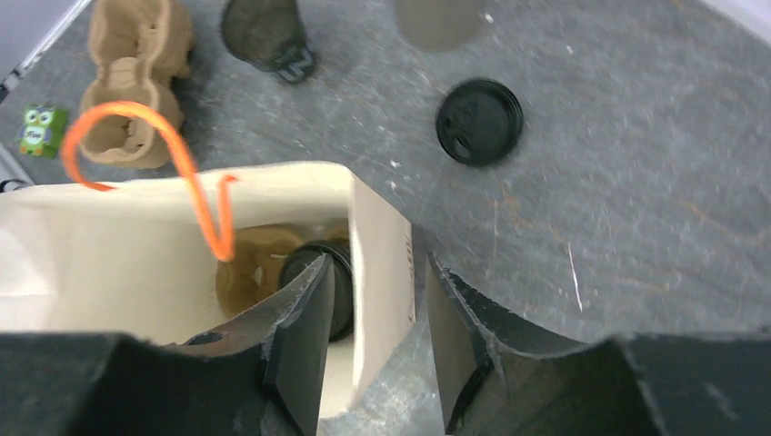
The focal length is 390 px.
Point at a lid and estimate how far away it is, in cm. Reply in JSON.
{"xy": [480, 118], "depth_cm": 43.0}
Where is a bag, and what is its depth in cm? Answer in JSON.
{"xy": [108, 261], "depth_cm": 28.6}
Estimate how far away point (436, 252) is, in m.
0.44
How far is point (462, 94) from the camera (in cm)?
42.9
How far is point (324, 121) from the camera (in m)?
0.48
